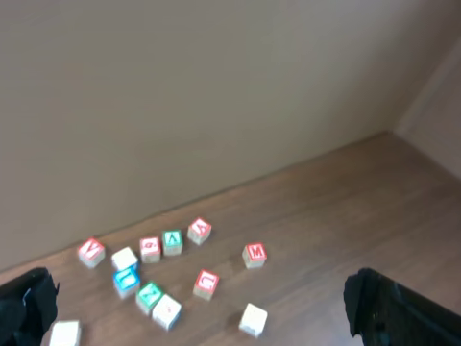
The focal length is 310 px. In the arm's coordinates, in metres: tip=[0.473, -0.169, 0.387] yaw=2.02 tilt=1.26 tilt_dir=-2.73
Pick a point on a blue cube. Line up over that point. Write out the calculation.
Blue cube: at (128, 279)
Spot straight below the gripper: below the picture
Offset right in the picture ≈ -0.074 m
Offset up in the picture ≈ 0.181 m
Picture right, in the arm's axes = (cos(yaw), sin(yaw)) = (cos(2.02), sin(2.02)) = (-0.434, 0.901)
Picture up, in the arm's axes = (-sin(yaw), cos(yaw)) = (-0.901, -0.434)
Move = offset right × picture right + offset up × picture up = -0.074 × (-0.434, 0.901) + 0.181 × (-0.901, -0.434) = (-0.131, -0.145) m
Target = tip + move = (0.473, -0.169) + (-0.131, -0.145) = (0.342, -0.314) m
Length of the move = √((-0.131)² + (-0.145)²) = 0.195 m
Lined up before the move (within 0.02 m)? 0.195 ≥ 0.02, so no
